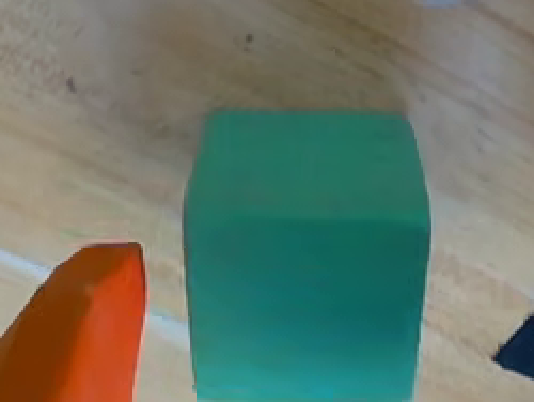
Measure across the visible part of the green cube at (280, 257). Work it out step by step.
Actual size ≈ 3.9 cm
Edges: (186, 257), (428, 257)
Apparent size = 428 − 186 = 242 px
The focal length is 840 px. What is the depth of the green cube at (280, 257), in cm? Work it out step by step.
Distance = focal length × actual size / apparent size = 840 × 3.9 / 242 = 13.5 cm
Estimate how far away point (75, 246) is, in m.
0.184
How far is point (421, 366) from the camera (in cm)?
20.4
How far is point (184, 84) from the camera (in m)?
0.164
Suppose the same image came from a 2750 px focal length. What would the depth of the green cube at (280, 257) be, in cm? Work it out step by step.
Distance = focal length × actual size / apparent size = 2750 × 3.9 / 242 = 44.3 cm
